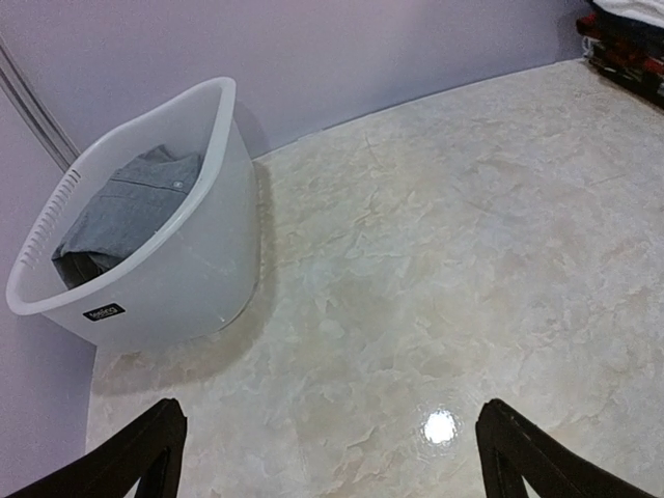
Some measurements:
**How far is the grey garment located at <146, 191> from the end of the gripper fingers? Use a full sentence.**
The gap from the gripper tips to the grey garment located at <146, 191> is around 0.350 m.

